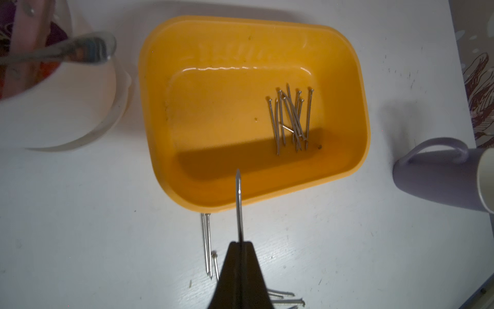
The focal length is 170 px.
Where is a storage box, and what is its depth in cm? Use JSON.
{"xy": [348, 106], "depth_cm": 22.3}
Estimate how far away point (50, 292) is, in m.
0.16
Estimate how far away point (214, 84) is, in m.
0.22
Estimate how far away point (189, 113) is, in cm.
20.7
